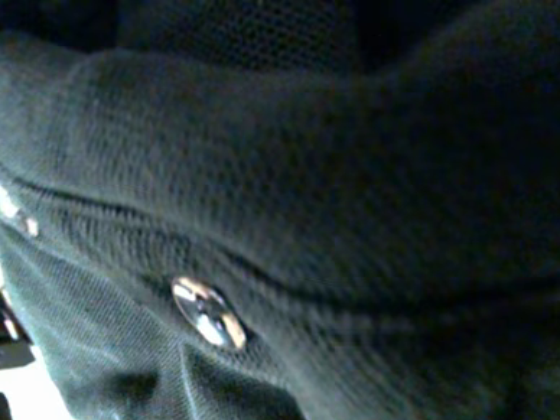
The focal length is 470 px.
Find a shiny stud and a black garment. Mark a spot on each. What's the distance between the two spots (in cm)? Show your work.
Shiny stud: at (211, 312), depth ≈ 7.1 cm
Black garment: at (432, 172), depth ≈ 5.3 cm
Offset across the image ≈ 3.2 cm
Depth offset = 7.1 − 5.3 = 1.8 cm
Straight-line distance = √(offset across the image² + depth offset²) = √(3.2² + 1.8²) = 3.7 cm
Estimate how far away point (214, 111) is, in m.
0.063
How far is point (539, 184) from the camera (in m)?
0.052
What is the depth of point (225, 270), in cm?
6.6
